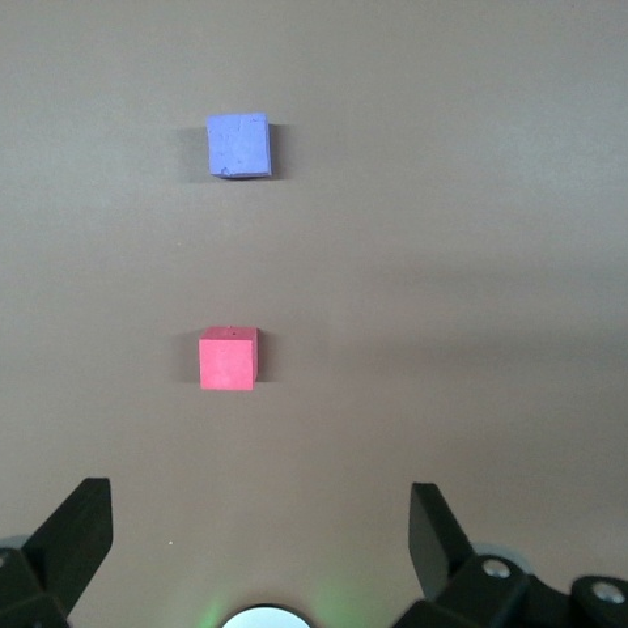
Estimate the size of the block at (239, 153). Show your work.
Actual size ≈ 6.2 cm
Edges: (237, 114), (241, 177)
Size in the image = sqrt((241 - 237)^2 + (177 - 114)^2) = 63 px
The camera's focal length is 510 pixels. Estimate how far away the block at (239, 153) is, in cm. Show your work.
Distance = focal length * actual size / size in the image = 510 * 6.2 / 63 = 50.2 cm
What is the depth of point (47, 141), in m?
0.580
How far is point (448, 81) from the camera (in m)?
0.561
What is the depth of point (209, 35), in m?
0.555
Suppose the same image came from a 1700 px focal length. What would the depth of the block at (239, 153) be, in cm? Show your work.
Distance = focal length * actual size / size in the image = 1700 * 6.2 / 63 = 167.3 cm
